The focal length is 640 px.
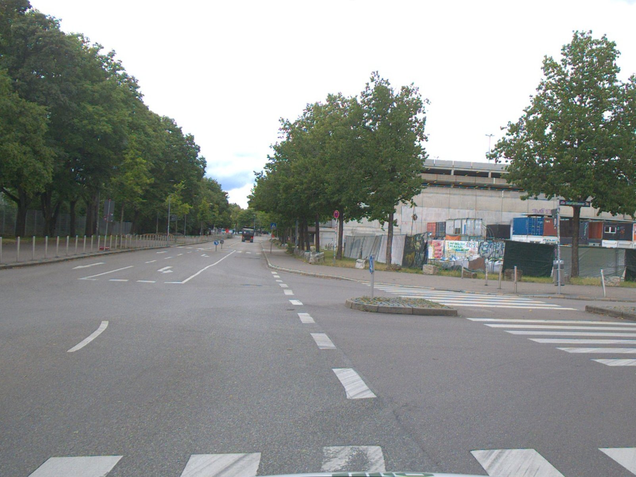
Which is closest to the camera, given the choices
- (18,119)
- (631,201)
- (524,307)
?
(524,307)

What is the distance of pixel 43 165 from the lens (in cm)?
3502

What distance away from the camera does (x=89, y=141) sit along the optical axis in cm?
4608

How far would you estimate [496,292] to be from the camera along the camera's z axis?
22374 mm

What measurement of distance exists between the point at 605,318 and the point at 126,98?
42.8 meters

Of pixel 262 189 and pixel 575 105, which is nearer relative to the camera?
pixel 575 105

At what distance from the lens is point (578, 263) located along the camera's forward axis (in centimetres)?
3068

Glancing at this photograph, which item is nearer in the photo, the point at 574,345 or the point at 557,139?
the point at 574,345

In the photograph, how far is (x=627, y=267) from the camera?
34032mm

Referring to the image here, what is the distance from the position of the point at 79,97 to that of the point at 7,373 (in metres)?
46.1

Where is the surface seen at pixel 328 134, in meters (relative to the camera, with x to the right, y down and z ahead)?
(0.71, -6.71, 43.64)

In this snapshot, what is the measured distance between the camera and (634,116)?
1173 inches

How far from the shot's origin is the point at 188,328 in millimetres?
10719

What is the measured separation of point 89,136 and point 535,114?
102 feet

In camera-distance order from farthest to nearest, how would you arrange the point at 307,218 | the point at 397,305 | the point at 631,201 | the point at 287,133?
the point at 307,218 → the point at 287,133 → the point at 631,201 → the point at 397,305

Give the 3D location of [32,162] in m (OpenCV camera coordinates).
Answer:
(-14.93, -3.79, 34.36)

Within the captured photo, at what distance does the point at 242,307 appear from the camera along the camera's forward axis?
47.4 ft

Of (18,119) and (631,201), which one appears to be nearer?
(631,201)

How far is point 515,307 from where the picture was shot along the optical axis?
56.0 ft

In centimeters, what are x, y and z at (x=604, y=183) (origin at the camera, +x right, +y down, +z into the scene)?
(1229, -225, 2700)

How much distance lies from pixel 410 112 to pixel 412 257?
7622 millimetres

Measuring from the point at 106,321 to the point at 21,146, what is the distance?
28834 millimetres

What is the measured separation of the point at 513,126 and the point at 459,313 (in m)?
18.5
